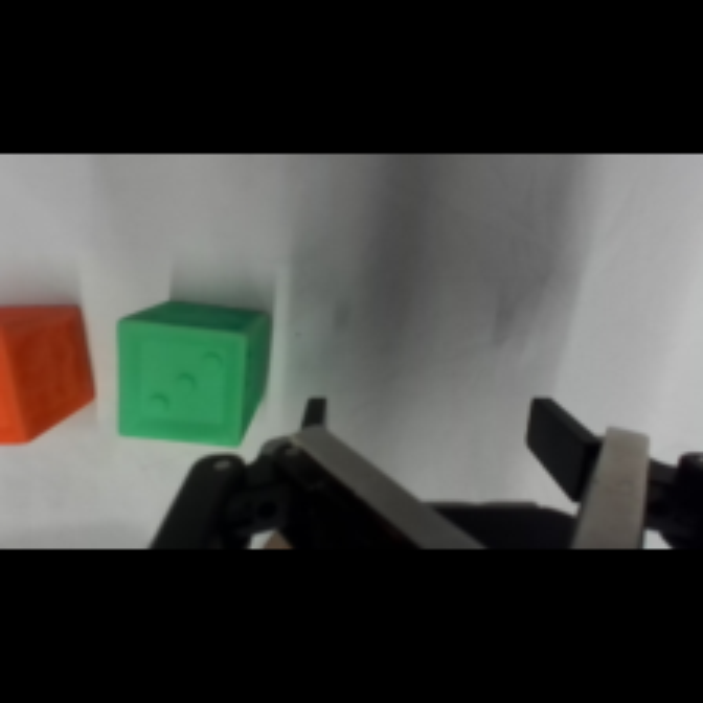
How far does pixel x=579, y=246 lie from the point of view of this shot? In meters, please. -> I'd say 0.205 m.
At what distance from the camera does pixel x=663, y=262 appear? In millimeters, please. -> Looks like 209 mm.
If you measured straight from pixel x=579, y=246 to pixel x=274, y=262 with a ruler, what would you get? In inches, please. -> Around 6.4 in, point to point.
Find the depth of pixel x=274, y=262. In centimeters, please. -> That's 20.0 cm.
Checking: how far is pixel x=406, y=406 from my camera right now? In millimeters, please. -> Pixel x=406, y=406 sits about 224 mm away.
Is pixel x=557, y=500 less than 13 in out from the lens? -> yes
